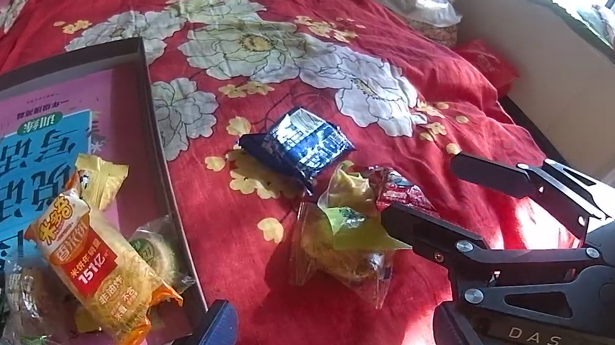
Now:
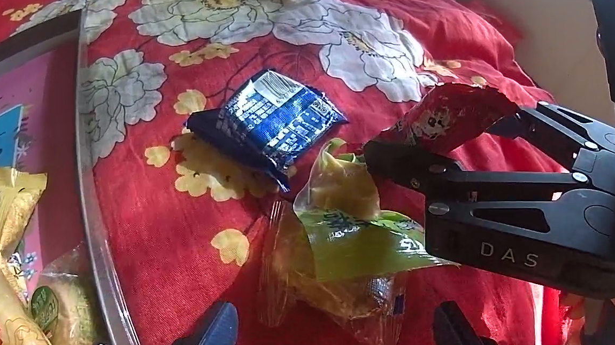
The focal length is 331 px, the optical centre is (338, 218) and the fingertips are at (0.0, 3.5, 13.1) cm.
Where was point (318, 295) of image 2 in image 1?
[333, 263]
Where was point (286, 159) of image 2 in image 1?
[312, 172]
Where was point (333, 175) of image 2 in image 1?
[345, 186]
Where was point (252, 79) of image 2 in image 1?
[288, 114]
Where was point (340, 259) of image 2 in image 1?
[348, 238]
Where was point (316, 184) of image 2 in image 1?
[332, 191]
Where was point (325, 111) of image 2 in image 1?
[340, 140]
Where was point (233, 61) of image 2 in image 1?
[270, 97]
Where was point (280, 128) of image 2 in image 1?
[308, 151]
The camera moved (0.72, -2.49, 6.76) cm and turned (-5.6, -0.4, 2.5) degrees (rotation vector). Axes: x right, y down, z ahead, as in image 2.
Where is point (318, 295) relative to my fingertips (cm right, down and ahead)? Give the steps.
Match in image 1: (333, 263)
Lens distortion: small
With the camera's turn undone = (333, 263) rotated by (5.6, 0.4, -2.5) degrees = (337, 231)
Disparity in y = 231 - 295 = -64 px
Pixels from centre = 231 - 218 = 13 px
Depth = (focal length * move down - pixels from centre * move ahead) / disparity = (331 * (-2.49) - 13 * 6.76) / (-64) = (-824.19 - 87.88) / (-64) = -912.07 / (-64) = 14.3 cm
Right of the camera = (x - centre x) * depth / focal length = (318 - 338) * 14.3 / 331 = -0.9 cm
Down from the camera = (y - centre y) * depth / focal length = (295 - 218) * 14.3 / 331 = 3.3 cm
Offset = (right, down, depth) - fingertips = (-0.9, 3.3, 14.3) - (0.0, 3.5, 13.1) = (-0.9, -0.2, 1.2) cm
Would closing now pinch that exact spot? maybe
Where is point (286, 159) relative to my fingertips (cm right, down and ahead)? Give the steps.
Match in image 1: (312, 172)
Lens distortion: small
With the camera's turn undone = (312, 172) rotated by (5.6, 0.4, -2.5) degrees = (311, 140)
Disparity in x = 311 - 286 = 25 px
Pixels from centre = 311 - 338 = -27 px
Depth = (focal length * move right - pixels from centre * move ahead) / disparity = (331 * 0.72 - (-27) * 6.76) / 25 = (238.32 - (-182.52)) / 25 = 420.84 / 25 = 16.8 cm
Right of the camera = (x - centre x) * depth / focal length = (286 - 338) * 16.8 / 331 = -2.6 cm
Down from the camera = (y - centre y) * depth / focal length = (159 - 218) * 16.8 / 331 = -3.0 cm
Offset = (right, down, depth) - fingertips = (-2.6, -3.0, 16.8) - (0.0, 3.5, 13.1) = (-2.6, -6.5, 3.7) cm
Would closing now pinch that exact spot? no
